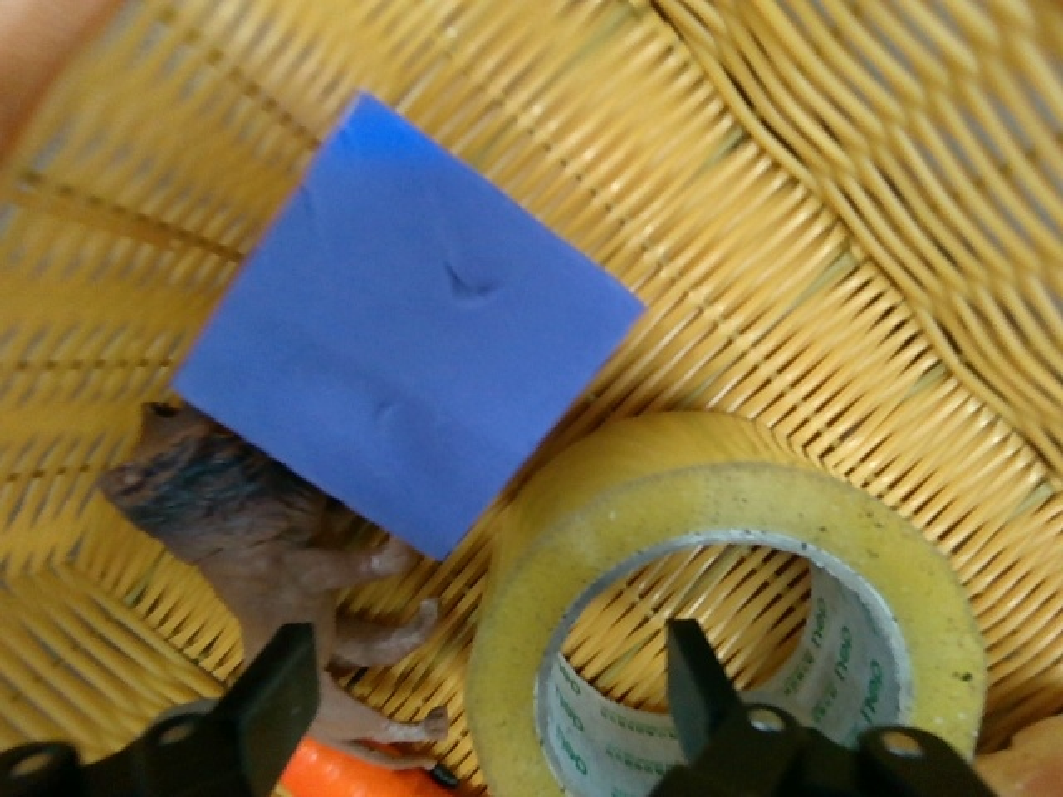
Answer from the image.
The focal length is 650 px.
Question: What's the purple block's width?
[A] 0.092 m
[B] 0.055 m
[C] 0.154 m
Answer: B

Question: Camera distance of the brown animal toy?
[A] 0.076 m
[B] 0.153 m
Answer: B

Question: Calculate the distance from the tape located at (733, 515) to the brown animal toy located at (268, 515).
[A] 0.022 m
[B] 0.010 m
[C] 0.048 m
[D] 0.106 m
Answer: D

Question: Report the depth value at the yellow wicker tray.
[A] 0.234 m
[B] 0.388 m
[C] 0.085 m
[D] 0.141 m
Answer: D

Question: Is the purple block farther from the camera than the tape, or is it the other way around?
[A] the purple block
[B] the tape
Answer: B

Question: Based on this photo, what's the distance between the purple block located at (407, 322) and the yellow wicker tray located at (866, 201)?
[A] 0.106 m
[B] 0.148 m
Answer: A

